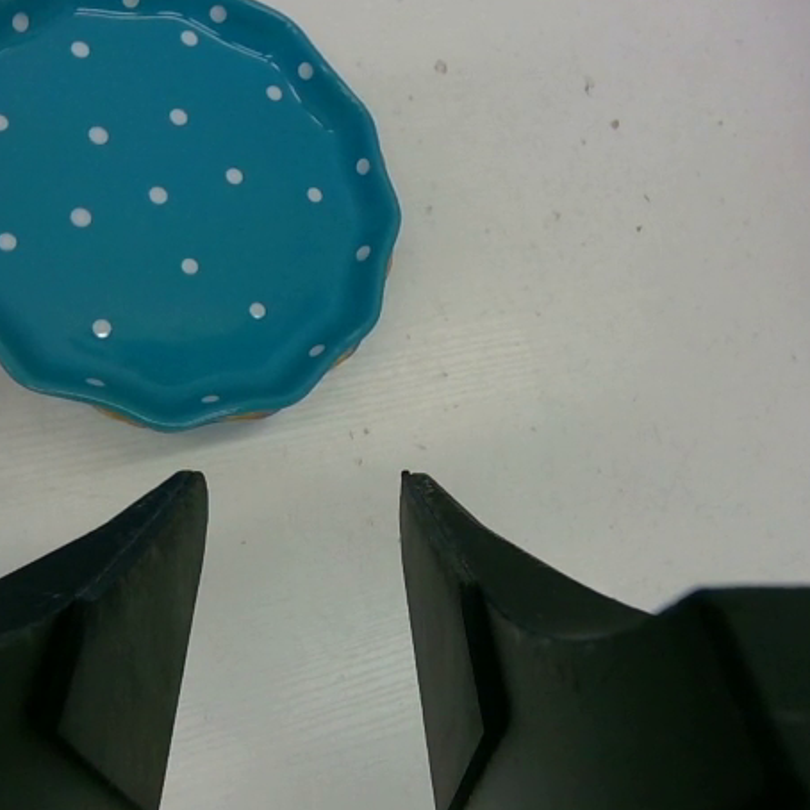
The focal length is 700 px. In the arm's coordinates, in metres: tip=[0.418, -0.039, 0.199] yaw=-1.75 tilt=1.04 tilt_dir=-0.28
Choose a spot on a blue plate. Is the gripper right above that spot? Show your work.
Blue plate: pixel (150, 204)
Where the gripper would land: (246, 502)
Error right in the picture: about -0.045 m
Error up in the picture: about 0.118 m
Picture right, in the arm's axes = (cos(yaw), sin(yaw)) = (cos(-1.75), sin(-1.75)) = (-0.178, -0.984)
Picture up, in the arm's axes = (-sin(yaw), cos(yaw)) = (0.984, -0.178)
Move = error right * picture right + error up * picture up = -0.045 * (-0.178, -0.984) + 0.118 * (0.984, -0.178) = (0.124, 0.023) m
Target = tip + move = (0.418, -0.039) + (0.124, 0.023) = (0.542, -0.016) m
Distance to move = sqrt(0.124^2 + 0.023^2) = 0.126 m
Lined up (within 0.02 m)? 0.126 >= 0.02, so no
